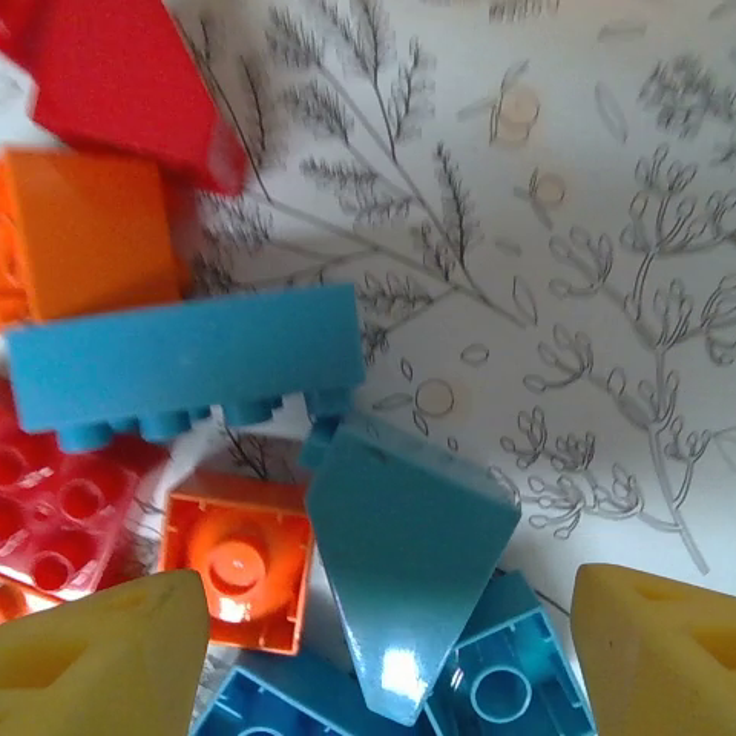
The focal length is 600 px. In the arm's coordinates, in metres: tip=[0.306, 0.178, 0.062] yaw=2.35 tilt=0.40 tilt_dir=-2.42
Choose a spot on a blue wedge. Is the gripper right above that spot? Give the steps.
Blue wedge: pixel (410, 560)
Where the gripper would land: (387, 555)
Offset right in the image ~ 0.005 m
Offset up in the image ~ -0.001 m
Image right, in the arm's axes = (cos(yaw), sin(yaw)) = (cos(2.35), sin(2.35)) = (-0.703, 0.711)
Image up, in the arm's axes = (-sin(yaw), cos(yaw)) = (-0.711, -0.703)
Move = offset right * image right + offset up * image up = 0.005 * (-0.703, 0.711) + (-0.001) * (-0.711, -0.703) = (-0.003, 0.004) m
Goal = tip + move = (0.306, 0.178) + (-0.003, 0.004) = (0.303, 0.182) m
Distance to move = sqrt((-0.003)**2 + 0.004**2) = 0.005 m
Lined up (within 0.02 m)? 0.005 < 0.02, so yes
